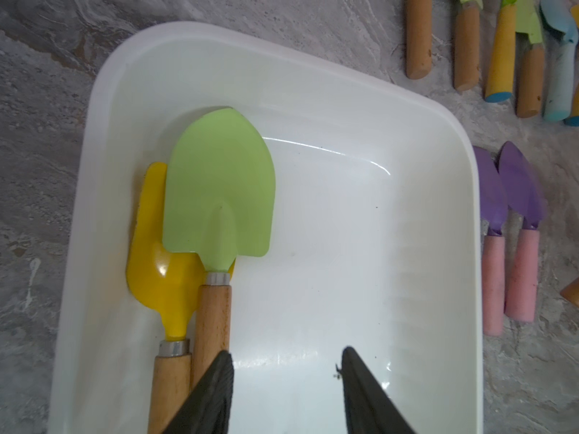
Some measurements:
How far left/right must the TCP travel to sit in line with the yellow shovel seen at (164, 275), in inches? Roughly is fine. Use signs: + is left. +3
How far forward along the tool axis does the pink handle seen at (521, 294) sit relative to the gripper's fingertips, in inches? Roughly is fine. 6
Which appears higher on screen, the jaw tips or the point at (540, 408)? the jaw tips
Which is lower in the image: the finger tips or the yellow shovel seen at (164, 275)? the finger tips
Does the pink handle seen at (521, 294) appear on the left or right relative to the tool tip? right
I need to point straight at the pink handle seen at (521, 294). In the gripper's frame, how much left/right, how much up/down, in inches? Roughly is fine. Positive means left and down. [-11, +4]
